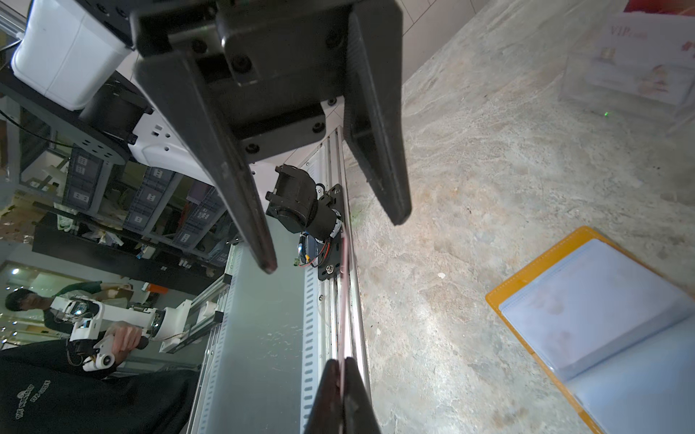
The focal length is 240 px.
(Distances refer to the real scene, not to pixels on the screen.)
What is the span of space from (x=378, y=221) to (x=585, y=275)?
0.849 ft

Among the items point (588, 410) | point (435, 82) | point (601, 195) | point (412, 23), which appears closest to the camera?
point (588, 410)

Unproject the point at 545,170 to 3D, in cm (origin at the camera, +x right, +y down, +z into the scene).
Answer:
(22.8, -6.5, 26.4)

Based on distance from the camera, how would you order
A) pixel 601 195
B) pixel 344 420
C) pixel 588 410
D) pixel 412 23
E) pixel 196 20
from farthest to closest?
pixel 412 23 > pixel 601 195 > pixel 588 410 > pixel 196 20 > pixel 344 420

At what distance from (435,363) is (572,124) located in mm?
285

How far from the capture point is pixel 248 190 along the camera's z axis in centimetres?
8.9

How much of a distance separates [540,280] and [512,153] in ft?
0.50

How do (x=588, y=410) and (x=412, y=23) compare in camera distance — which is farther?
(x=412, y=23)

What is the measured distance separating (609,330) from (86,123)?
1.799 feet

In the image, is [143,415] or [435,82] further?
[143,415]

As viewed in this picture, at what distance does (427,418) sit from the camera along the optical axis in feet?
0.83

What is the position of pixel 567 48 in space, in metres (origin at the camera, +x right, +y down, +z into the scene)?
(0.283, -0.212, 0.299)

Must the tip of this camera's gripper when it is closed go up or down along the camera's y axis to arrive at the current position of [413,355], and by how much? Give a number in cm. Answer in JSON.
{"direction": "down", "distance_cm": 8.5}

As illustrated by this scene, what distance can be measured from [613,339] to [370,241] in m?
0.28

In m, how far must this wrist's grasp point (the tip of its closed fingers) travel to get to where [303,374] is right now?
0.35

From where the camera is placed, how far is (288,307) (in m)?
0.50

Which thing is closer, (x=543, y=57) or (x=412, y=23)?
(x=543, y=57)

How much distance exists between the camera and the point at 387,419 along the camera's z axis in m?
0.28

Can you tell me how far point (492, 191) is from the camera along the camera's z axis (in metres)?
0.30

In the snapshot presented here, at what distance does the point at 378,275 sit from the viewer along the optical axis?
37.3 centimetres

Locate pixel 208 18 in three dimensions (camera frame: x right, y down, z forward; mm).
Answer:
(-47, -75, 91)

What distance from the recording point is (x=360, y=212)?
465 millimetres

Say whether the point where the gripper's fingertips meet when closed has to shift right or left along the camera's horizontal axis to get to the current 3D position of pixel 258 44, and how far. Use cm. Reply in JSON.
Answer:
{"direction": "left", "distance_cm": 2.8}

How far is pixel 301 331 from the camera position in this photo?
44.1 centimetres

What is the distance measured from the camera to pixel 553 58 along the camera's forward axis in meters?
0.31

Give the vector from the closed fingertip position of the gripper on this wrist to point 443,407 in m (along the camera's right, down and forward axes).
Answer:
(0.111, 0.114, 0.153)

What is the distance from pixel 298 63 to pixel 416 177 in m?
0.33
